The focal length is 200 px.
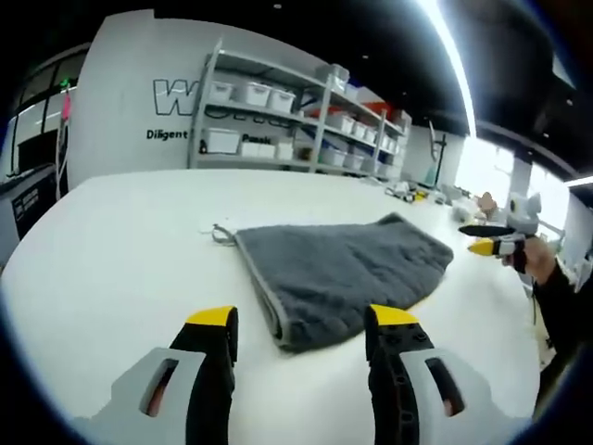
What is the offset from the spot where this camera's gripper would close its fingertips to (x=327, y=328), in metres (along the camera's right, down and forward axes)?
(0.024, 0.033, 0.013)

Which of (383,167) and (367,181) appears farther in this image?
(383,167)

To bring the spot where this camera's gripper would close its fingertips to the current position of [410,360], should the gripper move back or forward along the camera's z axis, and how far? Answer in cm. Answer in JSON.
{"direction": "back", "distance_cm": 6.8}

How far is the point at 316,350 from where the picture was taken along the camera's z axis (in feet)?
0.46

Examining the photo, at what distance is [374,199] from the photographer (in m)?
0.82

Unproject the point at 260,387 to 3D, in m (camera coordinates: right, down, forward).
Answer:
(-0.027, 0.115, 0.100)

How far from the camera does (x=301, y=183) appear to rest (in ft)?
2.67

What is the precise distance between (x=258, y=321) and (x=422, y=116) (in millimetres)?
6244

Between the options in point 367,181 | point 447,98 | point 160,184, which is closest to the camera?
point 160,184

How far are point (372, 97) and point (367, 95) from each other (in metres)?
0.20

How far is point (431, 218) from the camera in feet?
2.39

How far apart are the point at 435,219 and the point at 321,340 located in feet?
2.77

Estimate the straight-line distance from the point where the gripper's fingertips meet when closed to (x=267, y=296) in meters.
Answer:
0.04

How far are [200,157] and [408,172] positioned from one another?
5.88 metres

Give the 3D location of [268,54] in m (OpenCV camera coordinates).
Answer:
(-0.452, -2.386, 2.019)

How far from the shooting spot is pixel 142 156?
1.67 metres

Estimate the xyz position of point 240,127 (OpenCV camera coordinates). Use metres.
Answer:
(-0.799, -1.269, 2.349)

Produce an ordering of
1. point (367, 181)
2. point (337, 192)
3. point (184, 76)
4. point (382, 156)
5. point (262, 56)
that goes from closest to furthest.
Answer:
point (337, 192)
point (367, 181)
point (184, 76)
point (262, 56)
point (382, 156)

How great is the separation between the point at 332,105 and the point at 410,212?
3.10 metres

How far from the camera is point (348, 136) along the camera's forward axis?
2.79m

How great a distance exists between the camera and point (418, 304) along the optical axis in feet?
0.69

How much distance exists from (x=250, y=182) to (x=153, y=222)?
0.44 meters

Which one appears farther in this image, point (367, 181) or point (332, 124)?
point (332, 124)

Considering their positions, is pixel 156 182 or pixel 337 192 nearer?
pixel 156 182

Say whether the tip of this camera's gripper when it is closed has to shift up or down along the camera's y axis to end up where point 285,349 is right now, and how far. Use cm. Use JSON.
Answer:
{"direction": "down", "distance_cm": 5.4}

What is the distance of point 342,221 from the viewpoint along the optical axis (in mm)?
461

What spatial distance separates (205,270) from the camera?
208mm
